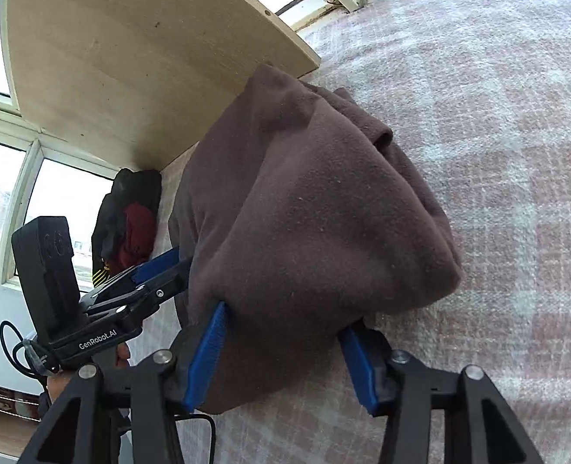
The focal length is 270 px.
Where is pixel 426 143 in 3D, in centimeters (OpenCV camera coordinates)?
(8.1, -5.1, 13.2)

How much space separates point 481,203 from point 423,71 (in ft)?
0.327

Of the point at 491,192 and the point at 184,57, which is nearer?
the point at 491,192

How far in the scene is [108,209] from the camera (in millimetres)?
419

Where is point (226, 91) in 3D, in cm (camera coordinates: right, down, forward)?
(-7.0, -17.0, 28.4)

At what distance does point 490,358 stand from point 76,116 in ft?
2.052

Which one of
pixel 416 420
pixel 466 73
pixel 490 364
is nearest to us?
pixel 416 420

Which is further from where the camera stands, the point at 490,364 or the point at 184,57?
the point at 184,57

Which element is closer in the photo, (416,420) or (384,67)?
(416,420)

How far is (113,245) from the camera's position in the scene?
40.4 centimetres

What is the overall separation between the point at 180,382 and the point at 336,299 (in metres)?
0.064

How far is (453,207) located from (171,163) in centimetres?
47.6

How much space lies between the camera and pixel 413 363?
0.247 feet

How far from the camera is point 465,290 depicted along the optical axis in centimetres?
10.3

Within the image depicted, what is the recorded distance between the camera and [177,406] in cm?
6.5

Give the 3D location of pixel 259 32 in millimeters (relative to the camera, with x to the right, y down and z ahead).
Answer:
(-23, -186, 197)

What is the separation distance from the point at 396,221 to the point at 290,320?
0.060 m

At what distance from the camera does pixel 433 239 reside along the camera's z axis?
0.084 m

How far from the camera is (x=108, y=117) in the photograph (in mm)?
358

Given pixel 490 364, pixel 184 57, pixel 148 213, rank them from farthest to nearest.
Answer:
pixel 148 213
pixel 184 57
pixel 490 364

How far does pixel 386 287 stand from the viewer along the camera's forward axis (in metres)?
0.092

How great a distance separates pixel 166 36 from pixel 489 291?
1.117 ft

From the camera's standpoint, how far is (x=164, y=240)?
0.397 metres
